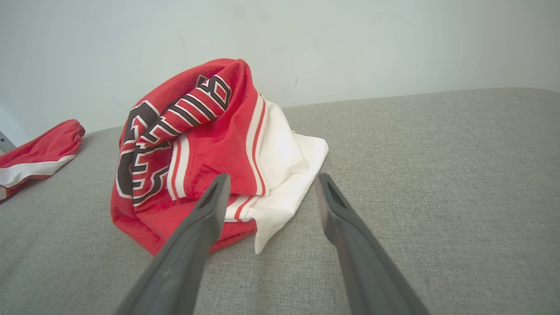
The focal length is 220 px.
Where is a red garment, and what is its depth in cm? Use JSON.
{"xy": [191, 137], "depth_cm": 19.5}
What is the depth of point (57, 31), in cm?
53.1
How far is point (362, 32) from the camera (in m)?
0.418
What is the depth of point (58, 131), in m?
0.414
